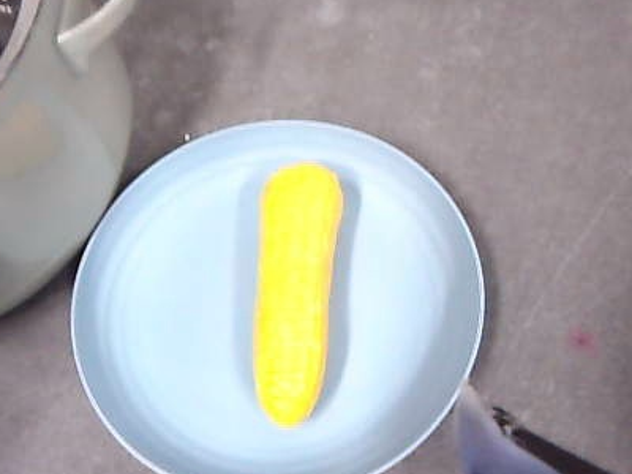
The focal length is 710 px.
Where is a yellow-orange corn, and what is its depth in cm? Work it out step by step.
Position in the image: (297, 291)
Edges: (256, 293), (329, 296)
Span in pixels = sqrt((329 - 256)**2 + (296 - 293)**2) = 73 px
Real span ~ 3.4 cm
Depth = focal length * real span / span in pixels = 710 * 3.4 / 73 = 33.1 cm
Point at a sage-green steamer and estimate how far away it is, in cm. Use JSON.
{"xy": [37, 141], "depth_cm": 31.8}
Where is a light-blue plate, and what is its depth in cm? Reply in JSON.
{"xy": [157, 332], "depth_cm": 37.1}
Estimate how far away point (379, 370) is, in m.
0.339
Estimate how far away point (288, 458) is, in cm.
33.1
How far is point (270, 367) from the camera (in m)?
0.320
